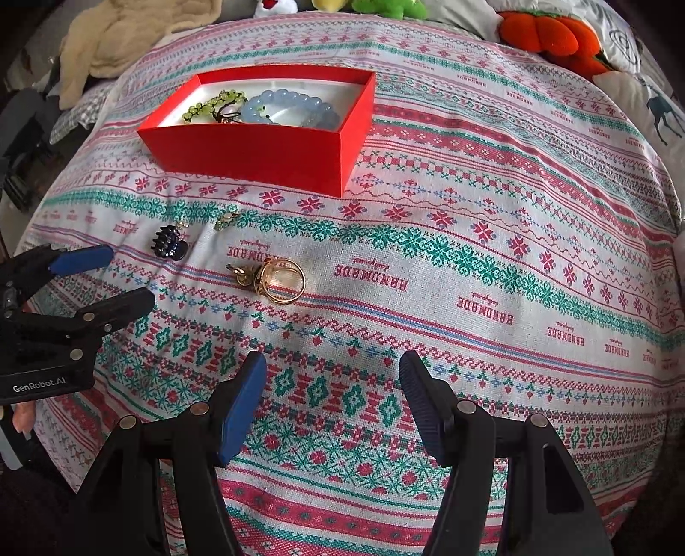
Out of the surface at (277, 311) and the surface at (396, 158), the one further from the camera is the surface at (396, 158).
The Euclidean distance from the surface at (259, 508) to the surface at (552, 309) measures 8.5 inches.
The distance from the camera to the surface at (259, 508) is 3.7 inches.
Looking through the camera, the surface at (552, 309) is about 5.3 inches away.
